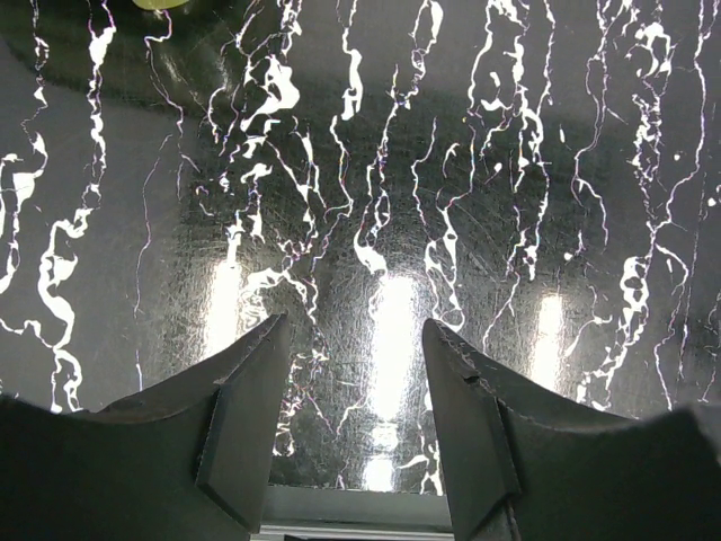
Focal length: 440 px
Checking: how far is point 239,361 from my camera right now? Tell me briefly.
Point 239,361 lies at roughly 10.2 centimetres from the camera.
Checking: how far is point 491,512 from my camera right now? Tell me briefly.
Point 491,512 lies at roughly 7.6 centimetres from the camera.
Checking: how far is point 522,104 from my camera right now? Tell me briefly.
Point 522,104 lies at roughly 34.0 centimetres from the camera.
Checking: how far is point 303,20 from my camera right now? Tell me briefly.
Point 303,20 lies at roughly 31.8 centimetres from the camera.
